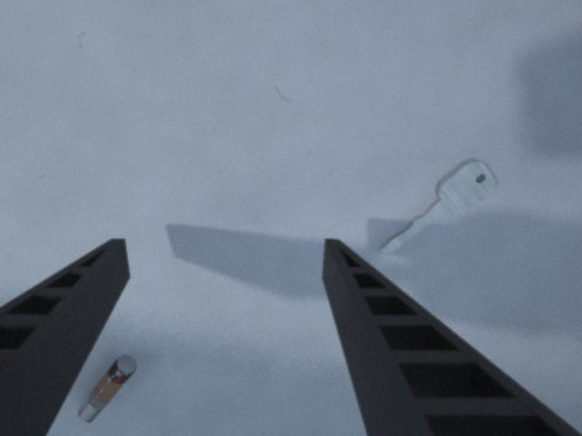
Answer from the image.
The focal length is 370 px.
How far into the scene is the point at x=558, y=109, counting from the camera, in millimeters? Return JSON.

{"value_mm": 151}

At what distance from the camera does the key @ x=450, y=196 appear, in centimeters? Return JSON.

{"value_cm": 16.0}

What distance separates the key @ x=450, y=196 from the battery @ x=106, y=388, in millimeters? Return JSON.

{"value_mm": 178}

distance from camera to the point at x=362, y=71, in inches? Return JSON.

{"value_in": 5.0}

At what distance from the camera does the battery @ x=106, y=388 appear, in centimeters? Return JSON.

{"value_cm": 17.3}

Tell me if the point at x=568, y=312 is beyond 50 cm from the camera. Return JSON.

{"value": false}

